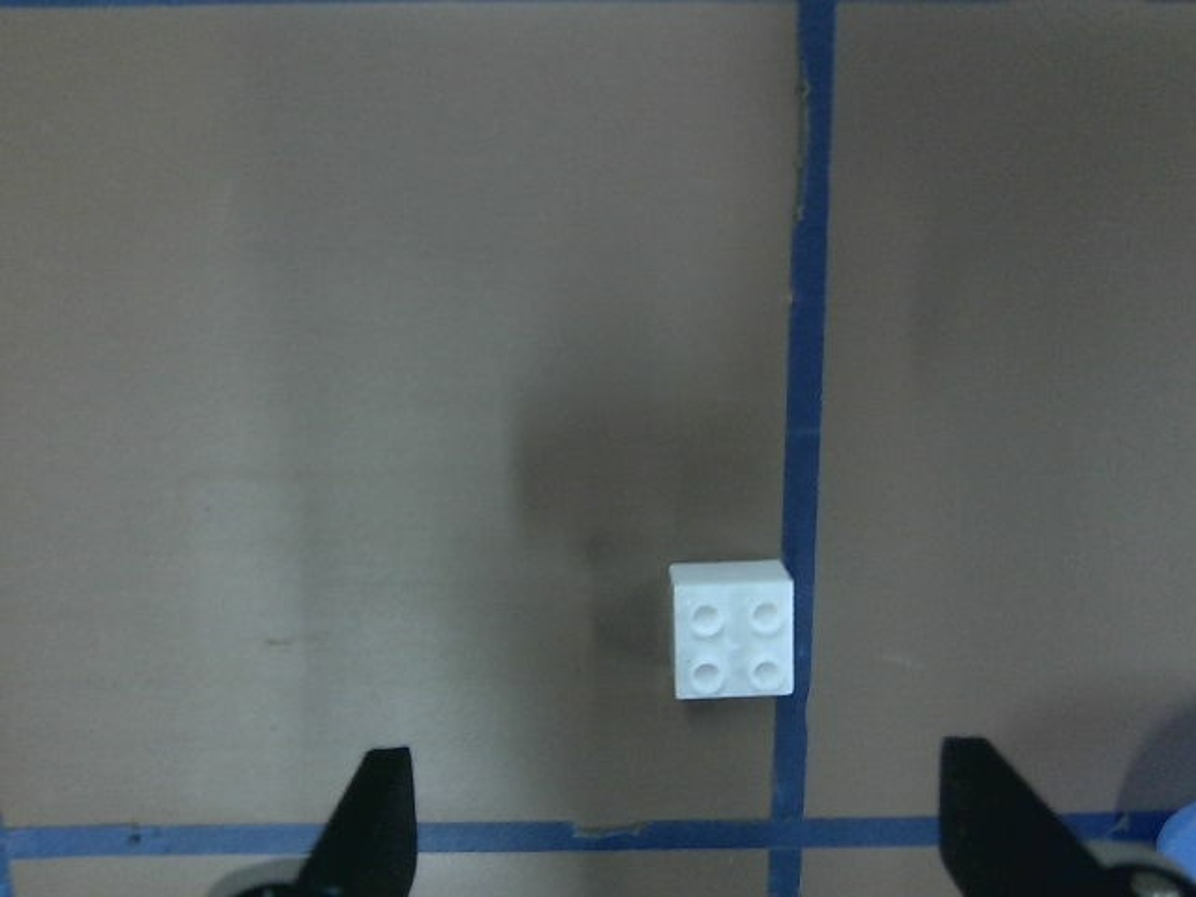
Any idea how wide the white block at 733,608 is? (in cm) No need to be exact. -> 3 centimetres
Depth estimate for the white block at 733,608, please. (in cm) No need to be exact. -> 23 centimetres
